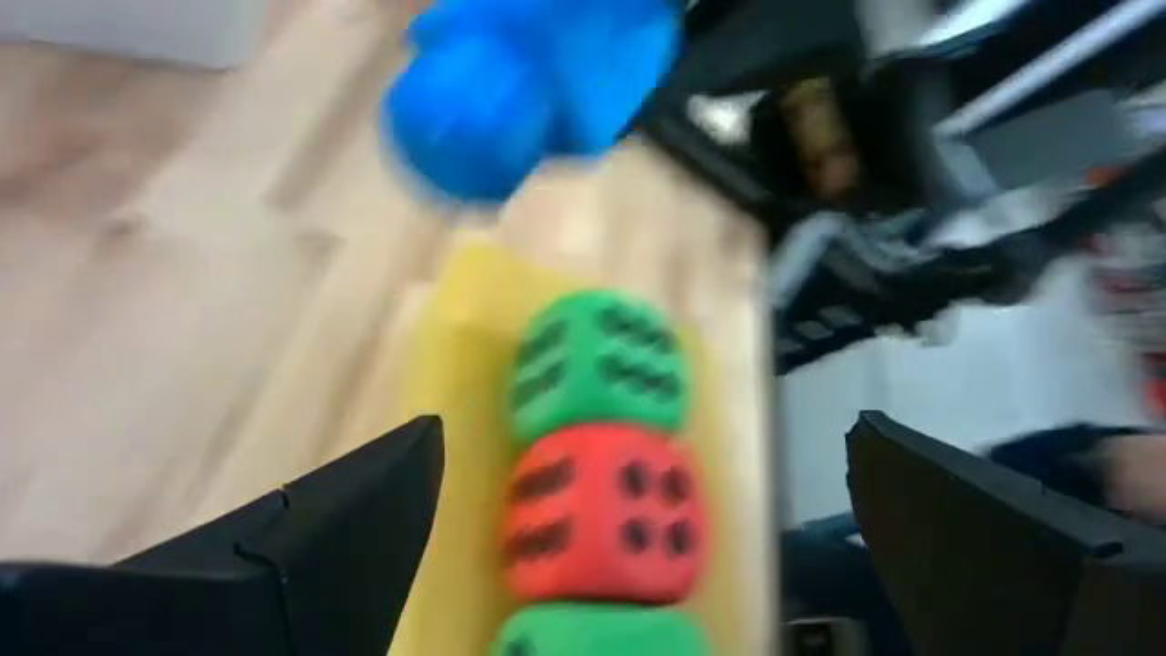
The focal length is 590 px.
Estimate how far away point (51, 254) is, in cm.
25.2
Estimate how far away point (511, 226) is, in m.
0.428
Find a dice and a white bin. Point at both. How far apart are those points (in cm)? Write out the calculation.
Dice: pixel (602, 372), depth ~ 30.3 cm
White bin: pixel (201, 33), depth ~ 30.7 cm
Gap in the image plane ~ 27.5 cm
Depth gap = 30.7 - 30.3 = 0.4 cm
Total distance = sqrt(gap in the image plane**2 + depth gap**2) = sqrt(27.5**2 + 0.4**2) = 27.5 cm
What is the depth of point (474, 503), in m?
0.319
